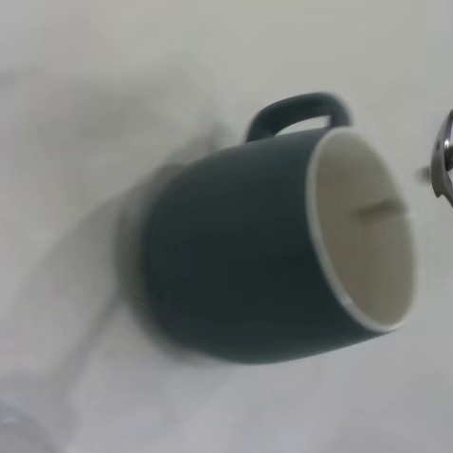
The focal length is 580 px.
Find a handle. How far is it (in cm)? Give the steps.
Location: (288, 112)
Opposite edges: (252, 122), (344, 107)
Span in pixels = √((344 - 252)² + (122 - 107)²) = 93 px
Actual span ≈ 4.4 cm
Distance from the camera = focal length × actual span / span in pixels = 580 × 4.4 / 93 = 27.4 cm
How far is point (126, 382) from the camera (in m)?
0.233
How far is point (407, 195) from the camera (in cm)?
50.6
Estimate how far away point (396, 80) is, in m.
0.545
